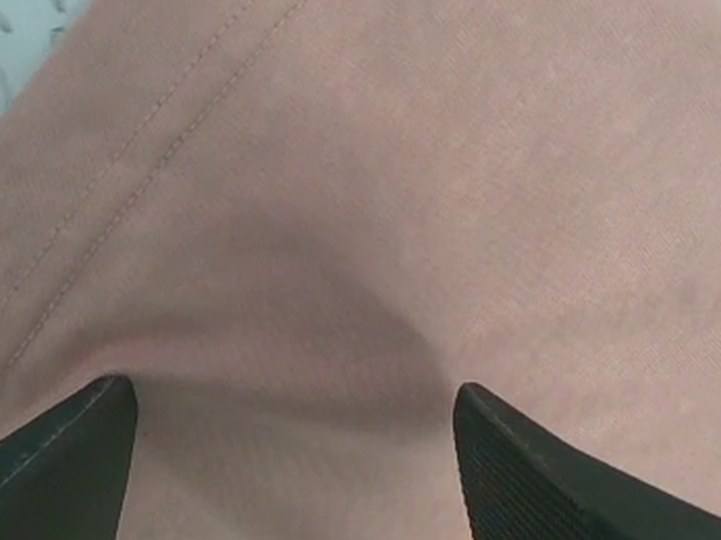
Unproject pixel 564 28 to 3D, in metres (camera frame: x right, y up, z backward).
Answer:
(0.036, 0.043, -0.150)

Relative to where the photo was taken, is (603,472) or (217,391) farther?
(217,391)

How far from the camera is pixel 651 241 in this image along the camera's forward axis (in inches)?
6.31

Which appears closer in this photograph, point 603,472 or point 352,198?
point 603,472

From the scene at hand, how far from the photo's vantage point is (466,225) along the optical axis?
152 millimetres

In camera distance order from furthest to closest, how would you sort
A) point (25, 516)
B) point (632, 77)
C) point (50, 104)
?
point (632, 77) → point (50, 104) → point (25, 516)

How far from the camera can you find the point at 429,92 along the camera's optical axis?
146 mm

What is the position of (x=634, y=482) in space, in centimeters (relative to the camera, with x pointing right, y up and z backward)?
(3.2, -2.5, -9.8)

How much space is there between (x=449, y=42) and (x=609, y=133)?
0.035 m

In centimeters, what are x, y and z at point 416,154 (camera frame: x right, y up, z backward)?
(1.0, 2.0, -14.7)

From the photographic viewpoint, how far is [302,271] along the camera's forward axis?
0.482ft

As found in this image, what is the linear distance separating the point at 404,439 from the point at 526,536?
0.057m

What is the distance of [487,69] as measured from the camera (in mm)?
148

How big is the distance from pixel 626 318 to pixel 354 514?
0.065 m

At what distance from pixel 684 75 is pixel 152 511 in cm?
12.9

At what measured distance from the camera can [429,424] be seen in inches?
6.25

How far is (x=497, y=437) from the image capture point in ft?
0.385

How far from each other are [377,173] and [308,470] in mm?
58

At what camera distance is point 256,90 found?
13.9 cm

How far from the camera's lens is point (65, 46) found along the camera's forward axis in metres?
0.133

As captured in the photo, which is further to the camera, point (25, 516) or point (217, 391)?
point (217, 391)

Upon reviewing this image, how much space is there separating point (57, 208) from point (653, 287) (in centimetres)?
11.2

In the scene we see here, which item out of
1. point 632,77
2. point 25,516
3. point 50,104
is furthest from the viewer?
point 632,77
